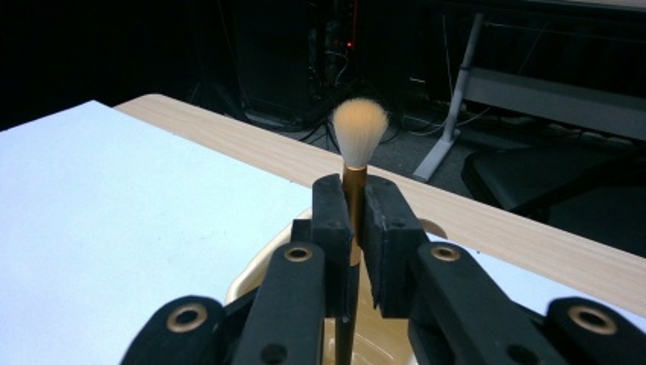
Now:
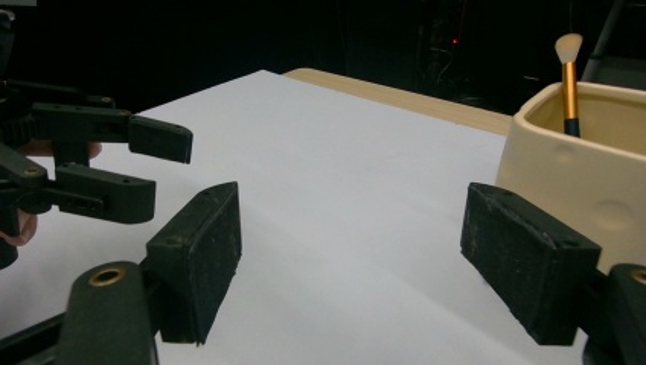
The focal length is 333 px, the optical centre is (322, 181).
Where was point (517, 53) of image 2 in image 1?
[404, 59]
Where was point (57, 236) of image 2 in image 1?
out of view
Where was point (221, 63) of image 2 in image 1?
[82, 69]
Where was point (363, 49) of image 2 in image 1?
[254, 53]
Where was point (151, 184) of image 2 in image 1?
moved
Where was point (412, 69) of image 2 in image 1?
[305, 74]
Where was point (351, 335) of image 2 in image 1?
out of view
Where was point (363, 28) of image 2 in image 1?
[251, 31]
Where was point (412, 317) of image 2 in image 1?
out of view
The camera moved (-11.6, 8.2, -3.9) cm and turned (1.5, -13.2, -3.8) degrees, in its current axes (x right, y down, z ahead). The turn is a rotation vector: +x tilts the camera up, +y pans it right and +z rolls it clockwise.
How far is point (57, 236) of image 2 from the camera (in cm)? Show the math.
Match in image 1: out of view, so can't triangulate
Depth by eye ≈ 29.7 cm
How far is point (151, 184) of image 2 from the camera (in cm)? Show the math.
Match in image 1: it moved, so can't triangulate
Depth by eye ≈ 15.3 cm
